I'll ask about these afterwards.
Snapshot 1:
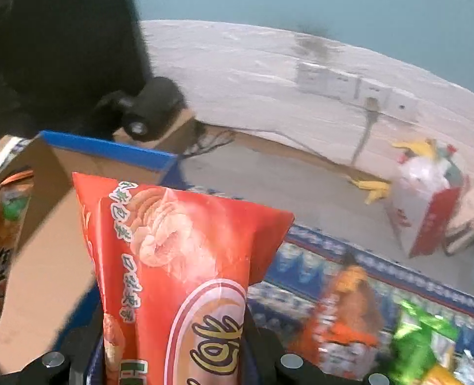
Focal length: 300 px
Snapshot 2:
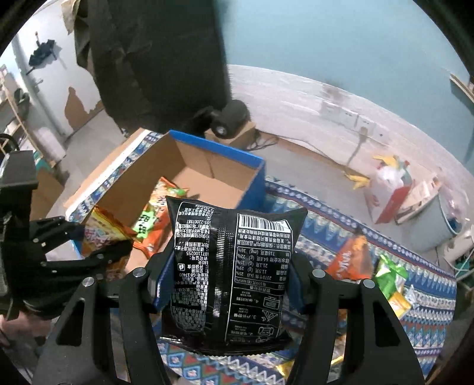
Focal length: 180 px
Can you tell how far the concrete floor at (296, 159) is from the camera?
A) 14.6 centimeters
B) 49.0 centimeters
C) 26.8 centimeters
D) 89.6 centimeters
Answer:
D
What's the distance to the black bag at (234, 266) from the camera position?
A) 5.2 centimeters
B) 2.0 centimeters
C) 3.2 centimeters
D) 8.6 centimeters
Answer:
D
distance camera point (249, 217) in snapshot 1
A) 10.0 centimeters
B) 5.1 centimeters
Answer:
A
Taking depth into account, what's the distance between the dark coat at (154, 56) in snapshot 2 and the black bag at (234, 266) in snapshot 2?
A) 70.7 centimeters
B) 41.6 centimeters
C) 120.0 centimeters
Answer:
A
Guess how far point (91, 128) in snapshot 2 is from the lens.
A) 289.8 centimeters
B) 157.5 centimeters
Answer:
B
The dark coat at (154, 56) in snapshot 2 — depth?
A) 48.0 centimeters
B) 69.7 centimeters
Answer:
A
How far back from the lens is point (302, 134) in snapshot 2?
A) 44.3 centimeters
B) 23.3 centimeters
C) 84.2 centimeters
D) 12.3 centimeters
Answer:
C
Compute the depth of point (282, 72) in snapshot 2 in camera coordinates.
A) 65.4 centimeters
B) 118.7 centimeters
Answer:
A
